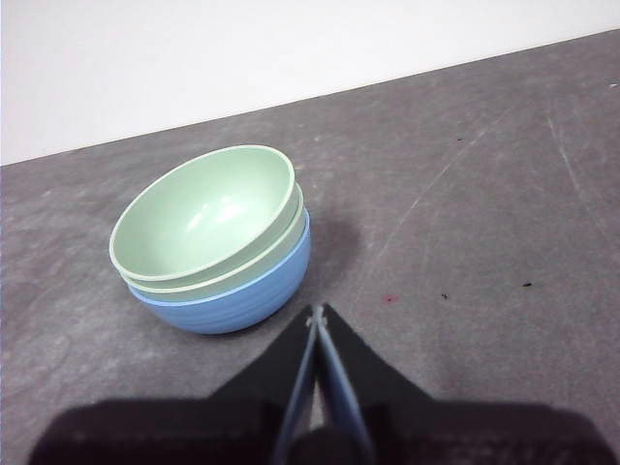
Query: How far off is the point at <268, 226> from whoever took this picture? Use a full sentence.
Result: In camera coordinates, the point at <268, 226> has a depth of 261 mm.
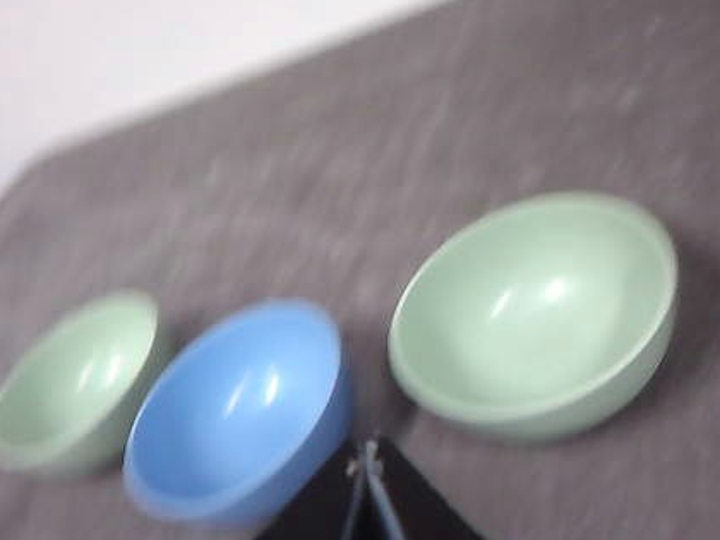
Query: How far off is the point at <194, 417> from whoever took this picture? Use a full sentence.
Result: In camera coordinates, the point at <194, 417> has a depth of 464 mm.
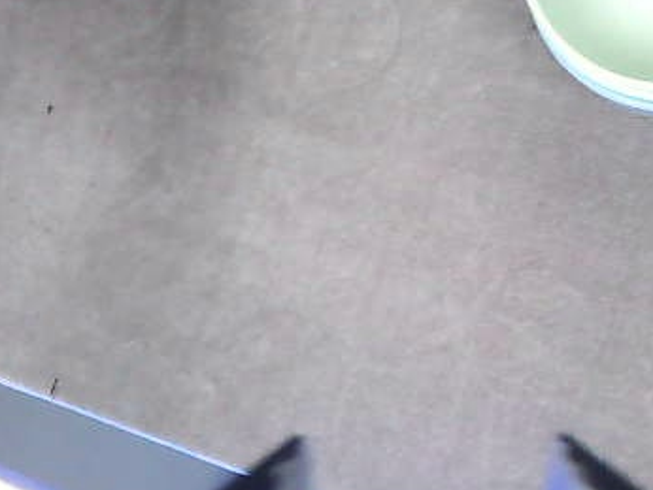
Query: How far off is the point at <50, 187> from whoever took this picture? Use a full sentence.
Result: In camera coordinates, the point at <50, 187> has a depth of 505 mm.
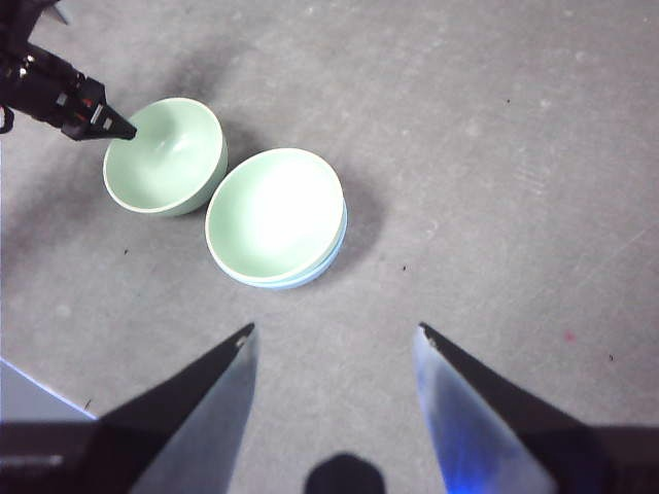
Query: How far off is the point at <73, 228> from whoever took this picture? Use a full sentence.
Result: In camera coordinates, the point at <73, 228> has a depth of 528 mm.
